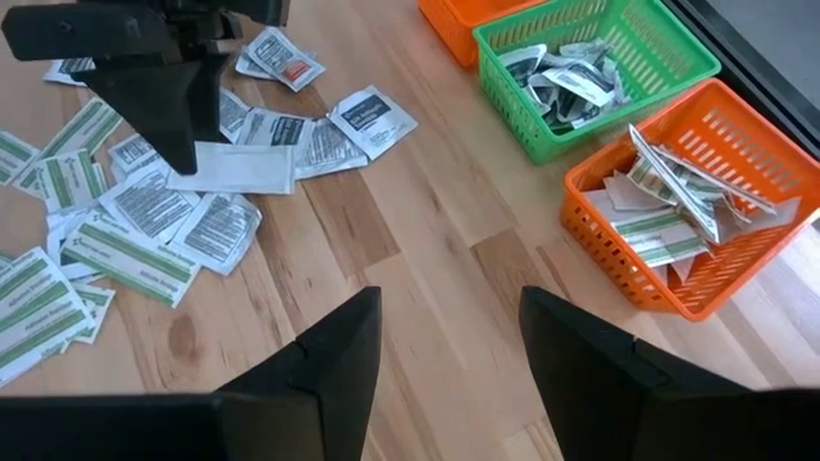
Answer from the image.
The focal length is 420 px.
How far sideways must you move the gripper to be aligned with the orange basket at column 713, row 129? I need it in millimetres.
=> 209 mm to the right
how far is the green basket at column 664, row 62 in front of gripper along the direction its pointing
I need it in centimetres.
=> 26.0 cm
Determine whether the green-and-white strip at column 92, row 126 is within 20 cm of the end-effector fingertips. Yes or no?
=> No
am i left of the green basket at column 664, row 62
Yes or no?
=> Yes
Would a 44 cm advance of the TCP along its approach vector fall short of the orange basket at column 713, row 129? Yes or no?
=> No
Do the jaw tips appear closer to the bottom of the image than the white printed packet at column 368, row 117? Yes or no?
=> Yes
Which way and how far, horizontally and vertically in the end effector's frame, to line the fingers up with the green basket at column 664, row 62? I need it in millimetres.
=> 187 mm to the right / 66 mm up
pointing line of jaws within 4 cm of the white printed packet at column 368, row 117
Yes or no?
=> No
